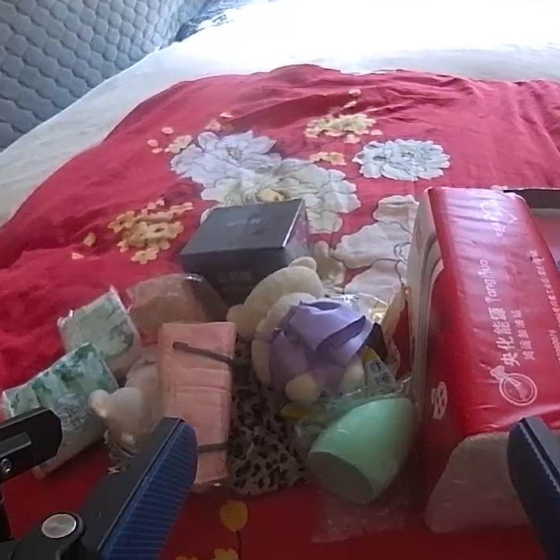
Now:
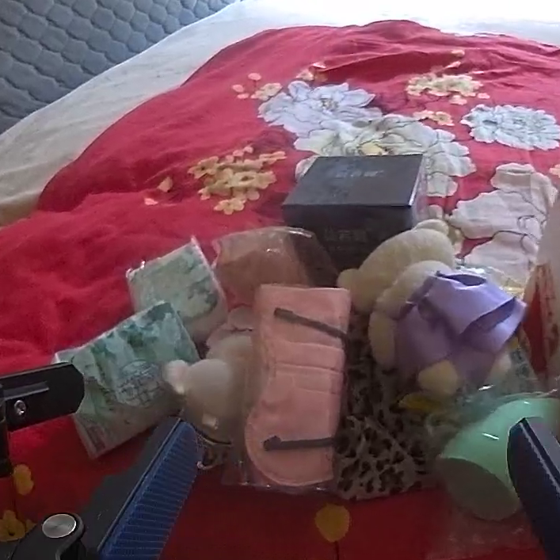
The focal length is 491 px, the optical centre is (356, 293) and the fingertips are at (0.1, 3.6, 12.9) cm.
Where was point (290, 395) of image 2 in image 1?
[188, 411]
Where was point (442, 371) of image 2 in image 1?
[303, 382]
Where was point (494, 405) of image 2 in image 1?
[351, 407]
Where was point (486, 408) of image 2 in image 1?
[345, 410]
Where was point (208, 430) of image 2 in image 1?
[127, 445]
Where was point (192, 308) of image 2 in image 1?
[112, 348]
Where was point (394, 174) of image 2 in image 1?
[275, 220]
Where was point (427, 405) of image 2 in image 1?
[299, 412]
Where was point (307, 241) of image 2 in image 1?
[200, 285]
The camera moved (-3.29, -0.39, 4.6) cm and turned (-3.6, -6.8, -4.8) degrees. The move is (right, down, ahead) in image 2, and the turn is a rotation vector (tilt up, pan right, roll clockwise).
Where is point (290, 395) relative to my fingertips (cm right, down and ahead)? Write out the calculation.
In image 1: (188, 411)
Lens distortion: too large to triangulate
Depth by eye ≈ 19.4 cm
Right of the camera = (x − centre x) × depth / focal length = (290 − 356) × 19.4 / 491 = -2.6 cm
Down from the camera = (y − centre y) × depth / focal length = (395 − 293) × 19.4 / 491 = 4.0 cm
From the fingertips = (right, down, depth) − fingertips = (-2.6, 4.0, 19.4) − (0.1, 3.6, 12.9) = (-2.7, 0.4, 6.5) cm
Is that point where the fingertips would close? no
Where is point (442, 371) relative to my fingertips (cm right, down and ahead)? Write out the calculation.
In image 1: (303, 382)
Lens distortion: small
With the camera's turn undone = (303, 382) rotated by (3.6, 6.8, 4.8) degrees = (356, 348)
Parallax in x = 356 − 442 = -86 px
Pixels from centre = 356 − 356 = 0 px
Depth = (focal length × move right − pixels from centre × move ahead) / parallax = (491 × (-3.29) − 0 × 4.6) / (-86) = (-1615.39 − 0) / (-86) = -1615.39 / (-86) = 18.8 cm
Right of the camera = (x − centre x) × depth / focal length = (442 − 356) × 18.8 / 491 = 3.3 cm
Down from the camera = (y − centre y) × depth / focal length = (371 − 293) × 18.8 / 491 = 3.0 cm
From the fingertips = (right, down, depth) − fingertips = (3.3, 3.0, 18.8) − (0.1, 3.6, 12.9) = (3.2, -0.6, 5.9) cm
Is that point where the fingertips would close? no
